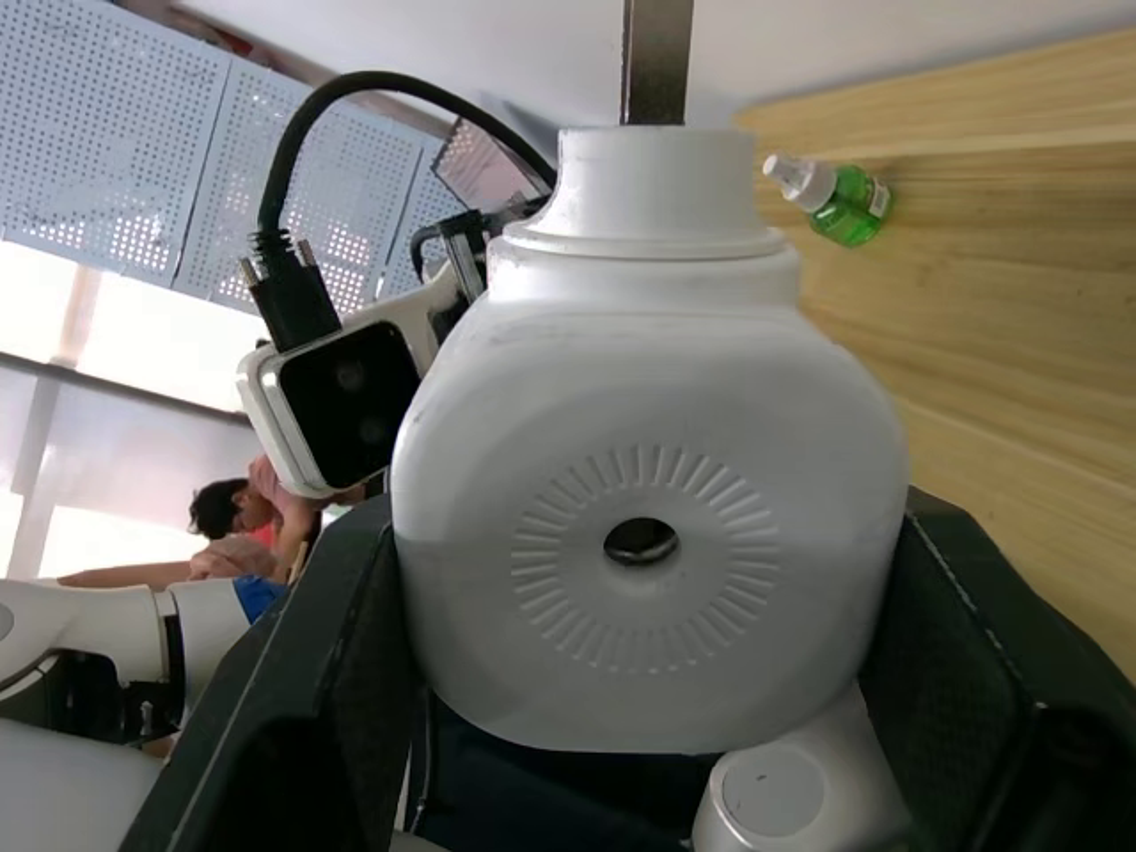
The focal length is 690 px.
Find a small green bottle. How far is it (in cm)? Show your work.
Position in the image: (845, 203)
Edge pixels: (765, 160), (881, 223)
Size in the image = √((881 − 765)² + (223 − 160)²) = 132 px
Real size ≈ 8.2 cm
Distance = focal length × real size / size in the image = 690 × 8.2 / 132 = 42.9 cm
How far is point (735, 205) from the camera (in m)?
0.07
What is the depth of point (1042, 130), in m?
0.34
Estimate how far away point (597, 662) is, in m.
0.08
